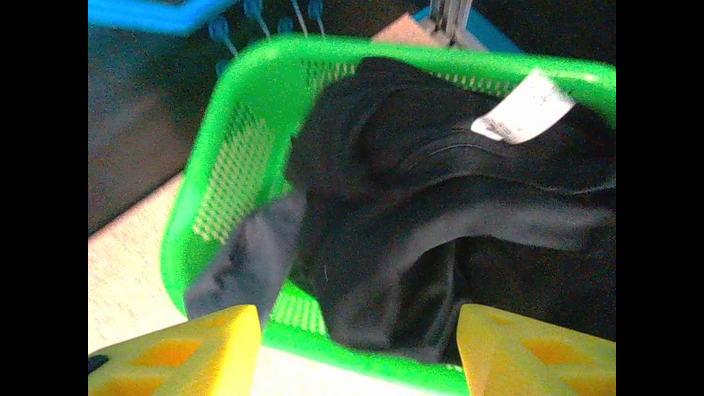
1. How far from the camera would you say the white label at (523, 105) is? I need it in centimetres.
24.3 cm
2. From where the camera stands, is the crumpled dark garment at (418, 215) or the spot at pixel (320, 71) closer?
the crumpled dark garment at (418, 215)
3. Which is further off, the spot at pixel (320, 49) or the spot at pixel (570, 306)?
the spot at pixel (320, 49)
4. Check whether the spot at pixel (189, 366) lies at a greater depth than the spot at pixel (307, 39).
nope
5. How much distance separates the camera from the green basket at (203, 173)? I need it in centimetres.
27.9 cm
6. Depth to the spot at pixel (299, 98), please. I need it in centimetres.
34.1 cm
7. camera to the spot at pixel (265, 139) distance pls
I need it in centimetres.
35.0 cm
